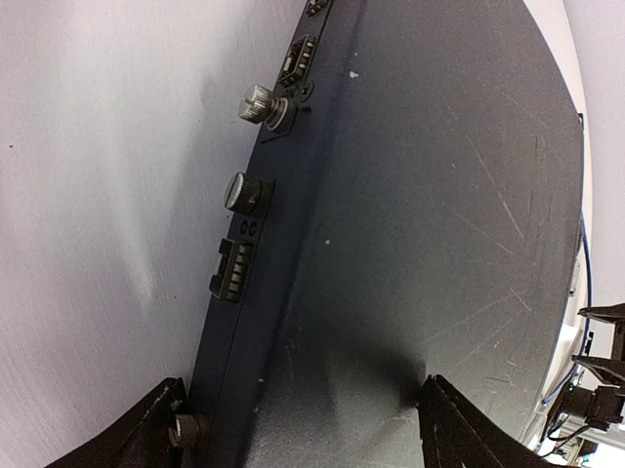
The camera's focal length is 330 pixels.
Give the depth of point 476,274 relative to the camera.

10.7 centimeters

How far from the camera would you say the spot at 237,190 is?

8.1 centimeters

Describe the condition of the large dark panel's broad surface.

It is scuffed, with several light scratches across it.

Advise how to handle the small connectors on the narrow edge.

Avoid knocking or pressing on them, since their small exposed parts could bend or break.

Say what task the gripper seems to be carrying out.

The gripper seems to be handling a knurled metal knob on the edge of a dark panel.

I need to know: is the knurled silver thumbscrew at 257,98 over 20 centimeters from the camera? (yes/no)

No

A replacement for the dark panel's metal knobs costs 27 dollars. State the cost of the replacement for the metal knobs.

The replacement costs 27 dollars.

